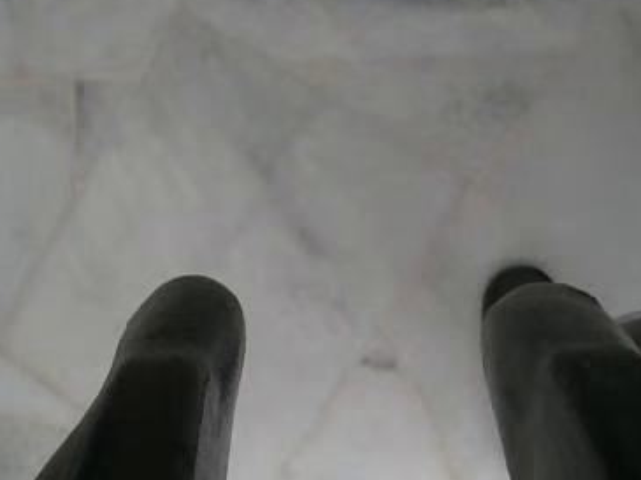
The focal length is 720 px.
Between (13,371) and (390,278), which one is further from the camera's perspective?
(13,371)

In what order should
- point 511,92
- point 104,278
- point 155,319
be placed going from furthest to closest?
point 104,278, point 511,92, point 155,319

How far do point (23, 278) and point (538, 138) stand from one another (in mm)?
495

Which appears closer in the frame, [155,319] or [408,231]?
[155,319]

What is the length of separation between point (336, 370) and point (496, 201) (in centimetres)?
20.3

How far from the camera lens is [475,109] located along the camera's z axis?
61.4 centimetres

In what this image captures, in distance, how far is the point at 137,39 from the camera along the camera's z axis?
664 mm

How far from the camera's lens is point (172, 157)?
66.2 cm

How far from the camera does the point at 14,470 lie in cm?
70.5

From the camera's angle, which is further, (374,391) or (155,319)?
(374,391)

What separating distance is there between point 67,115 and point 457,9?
0.367m

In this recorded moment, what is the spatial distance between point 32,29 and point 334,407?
0.453m

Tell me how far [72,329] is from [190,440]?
0.666m

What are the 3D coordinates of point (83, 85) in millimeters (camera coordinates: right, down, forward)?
(-222, -144, 675)

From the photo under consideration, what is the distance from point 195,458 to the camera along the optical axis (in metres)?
0.065

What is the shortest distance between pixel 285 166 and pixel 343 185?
0.180ft

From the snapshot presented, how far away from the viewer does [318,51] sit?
63.6 cm

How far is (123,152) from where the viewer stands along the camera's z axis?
2.199ft

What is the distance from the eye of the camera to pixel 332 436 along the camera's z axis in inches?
25.36

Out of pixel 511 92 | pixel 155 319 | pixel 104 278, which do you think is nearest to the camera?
pixel 155 319

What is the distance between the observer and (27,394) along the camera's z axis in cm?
69.9

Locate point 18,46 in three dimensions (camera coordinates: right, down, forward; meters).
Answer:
(-0.287, -0.183, 0.686)

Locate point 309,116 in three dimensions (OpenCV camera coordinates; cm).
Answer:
(-1.0, -10.7, 63.8)
